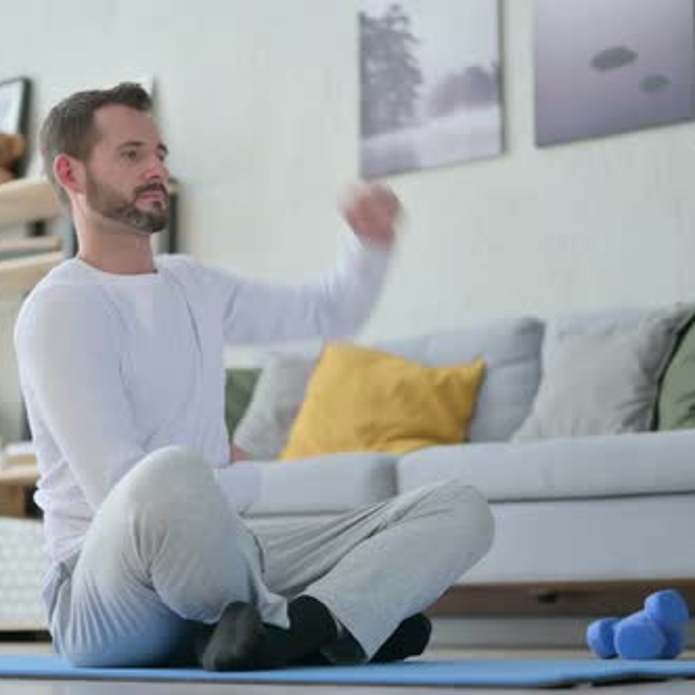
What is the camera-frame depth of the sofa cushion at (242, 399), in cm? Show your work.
Edges: (251, 368), (229, 433)
Real span across the view: about 19.6 cm
Span in pixels = sqrt((251 - 229)^2 + (433 - 368)^2) = 69 px
Focal length: about 1650 px
Depth = focal length * real span / span in pixels = 1650 * 19.6 / 69 = 468.7 cm
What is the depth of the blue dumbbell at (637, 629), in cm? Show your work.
Edges: (587, 625), (688, 625)
Real span across the view: about 14.6 cm
Span in pixels = 688 - 587 = 101 px
Depth = focal length * real span / span in pixels = 1650 * 14.6 / 101 = 238.5 cm
